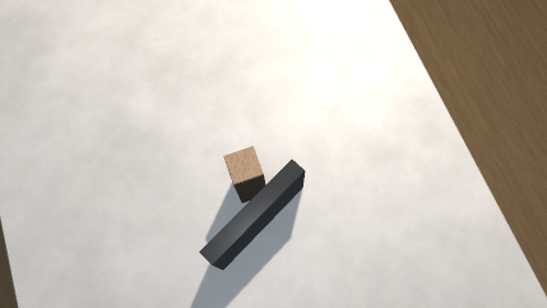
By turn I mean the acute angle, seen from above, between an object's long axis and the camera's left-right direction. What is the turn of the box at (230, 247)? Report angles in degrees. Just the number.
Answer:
46
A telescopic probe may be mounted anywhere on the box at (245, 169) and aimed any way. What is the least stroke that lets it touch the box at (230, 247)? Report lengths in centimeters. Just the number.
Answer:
0.5
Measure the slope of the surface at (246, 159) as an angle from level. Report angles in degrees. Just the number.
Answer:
0
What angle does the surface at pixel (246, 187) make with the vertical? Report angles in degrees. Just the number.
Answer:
1
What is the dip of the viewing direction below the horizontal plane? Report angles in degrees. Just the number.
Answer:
70
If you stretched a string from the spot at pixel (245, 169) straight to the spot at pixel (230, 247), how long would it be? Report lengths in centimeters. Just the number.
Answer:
7.1
